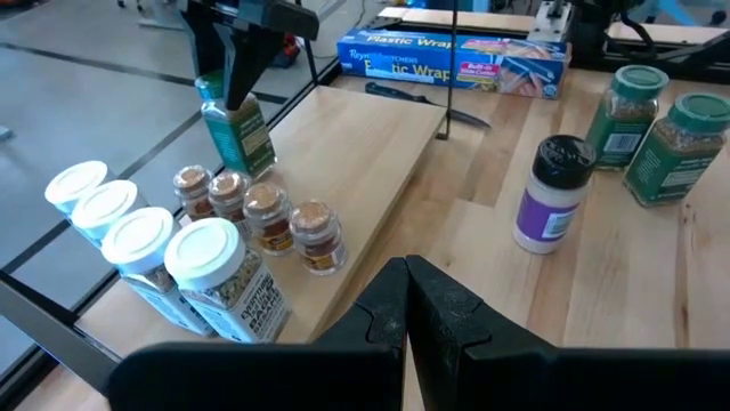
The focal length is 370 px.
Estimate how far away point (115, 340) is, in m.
0.300
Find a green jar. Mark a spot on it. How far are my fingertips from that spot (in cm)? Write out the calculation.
Where the fingertips would meet: pixel (401, 273), depth ≈ 11.0 cm
Green jar: pixel (236, 127), depth ≈ 34.8 cm
Ahead = object depth - fingertip depth = 34.8 - 11.0 = 23.8 cm
Right of the fingertips ≈ -13.3 cm
Down from the fingertips ≈ -9.6 cm
Straight-line distance = sqrt(ahead^2 + right^2 + down^2) = sqrt(23.8^2 + (-13.3)^2 + (-9.6)^2) = 28.9 cm
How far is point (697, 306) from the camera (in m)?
0.311
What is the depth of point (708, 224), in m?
0.363
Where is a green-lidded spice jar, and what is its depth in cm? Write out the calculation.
Position in the image: (682, 144)
Edge pixels: (653, 128), (705, 168)
Size in the image = sqrt((705 - 653)^2 + (168 - 128)^2) = 66 px
True size ≈ 5.8 cm
Distance = focal length * true size / size in the image = 370 * 5.8 / 66 = 32.5 cm
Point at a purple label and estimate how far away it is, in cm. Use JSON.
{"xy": [543, 220], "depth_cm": 32.8}
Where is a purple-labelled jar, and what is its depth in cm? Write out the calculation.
Position in the image: (564, 163)
Edge pixels: (527, 186), (579, 202)
Size in the image = sqrt((579 - 527)^2 + (202 - 186)^2) = 54 px
True size ≈ 4.3 cm
Distance = focal length * true size / size in the image = 370 * 4.3 / 54 = 29.5 cm
